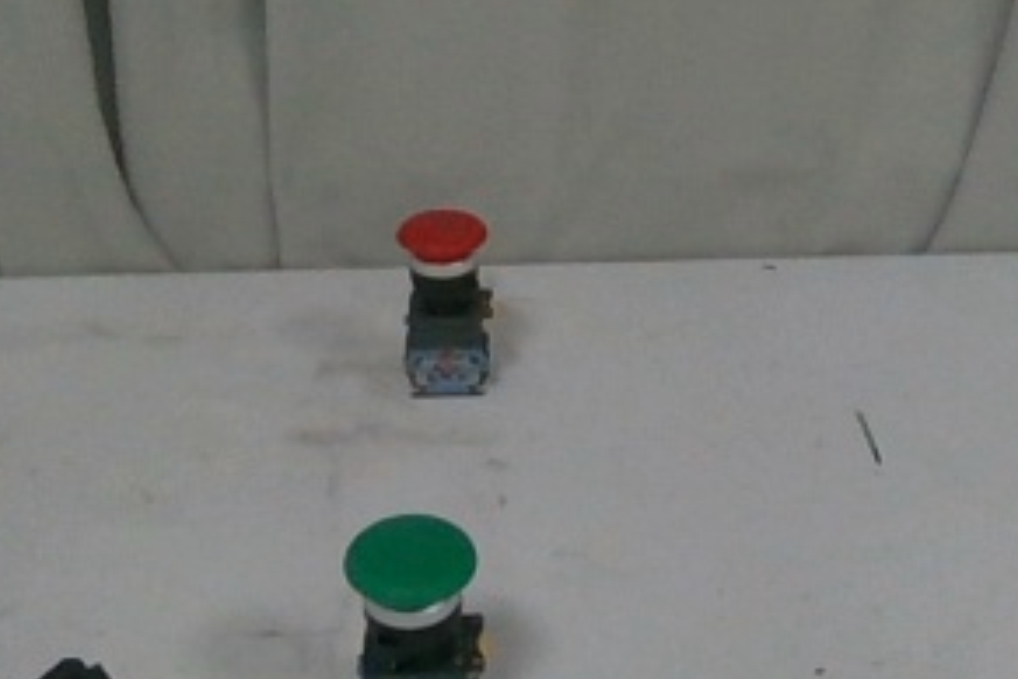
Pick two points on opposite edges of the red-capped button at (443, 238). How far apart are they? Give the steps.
Real size ~ 3.6 cm
Endpoints: (397, 238), (484, 238)
Size in pixels = 484 - 397 = 87 px
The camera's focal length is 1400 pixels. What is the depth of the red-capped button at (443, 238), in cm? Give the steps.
Depth = focal length * real size / size in pixels = 1400 * 3.6 / 87 = 57.9 cm
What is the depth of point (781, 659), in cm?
47.1
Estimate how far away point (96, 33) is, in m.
0.624
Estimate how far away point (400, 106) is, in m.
0.649
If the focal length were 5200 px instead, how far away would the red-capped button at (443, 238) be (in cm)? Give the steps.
Depth = focal length * real size / size in pixels = 5200 * 3.6 / 87 = 215.2 cm
